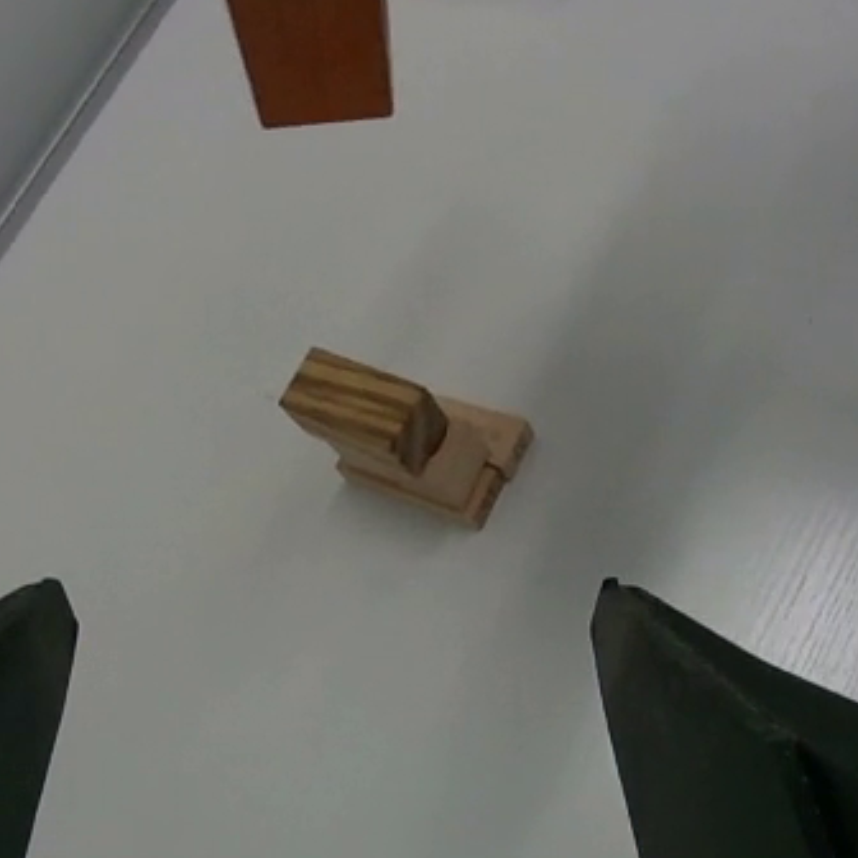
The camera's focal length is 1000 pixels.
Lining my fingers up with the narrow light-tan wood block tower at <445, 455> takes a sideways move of 0.04 m right.
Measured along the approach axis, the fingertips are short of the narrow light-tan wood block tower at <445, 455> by 0.19 m.
